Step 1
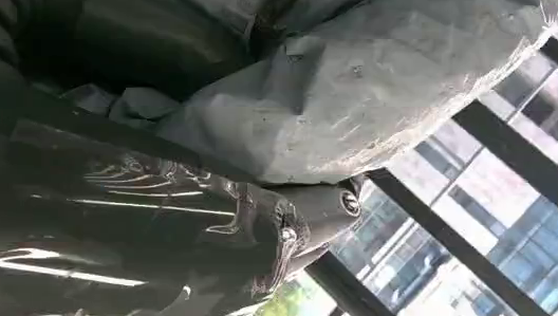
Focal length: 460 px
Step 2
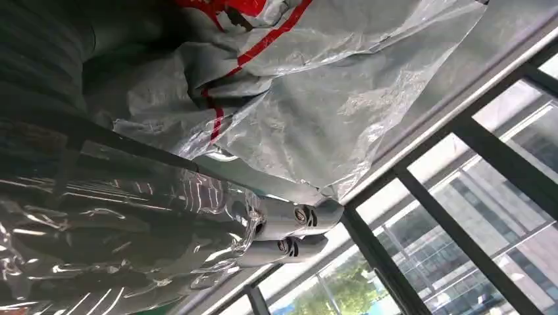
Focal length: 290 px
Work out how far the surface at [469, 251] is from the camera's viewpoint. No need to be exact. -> 2.1 m
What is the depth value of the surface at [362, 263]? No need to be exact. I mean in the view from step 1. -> 2.7 m
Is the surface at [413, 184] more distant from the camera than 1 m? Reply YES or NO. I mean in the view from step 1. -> YES
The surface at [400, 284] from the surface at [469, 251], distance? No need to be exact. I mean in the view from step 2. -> 0.6 m
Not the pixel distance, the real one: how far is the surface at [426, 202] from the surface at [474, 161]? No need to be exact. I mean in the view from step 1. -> 0.4 m
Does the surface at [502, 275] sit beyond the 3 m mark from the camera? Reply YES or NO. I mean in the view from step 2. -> NO
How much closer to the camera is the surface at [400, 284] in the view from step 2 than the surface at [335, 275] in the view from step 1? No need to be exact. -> 0.4 m
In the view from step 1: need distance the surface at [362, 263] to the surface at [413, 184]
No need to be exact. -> 0.6 m
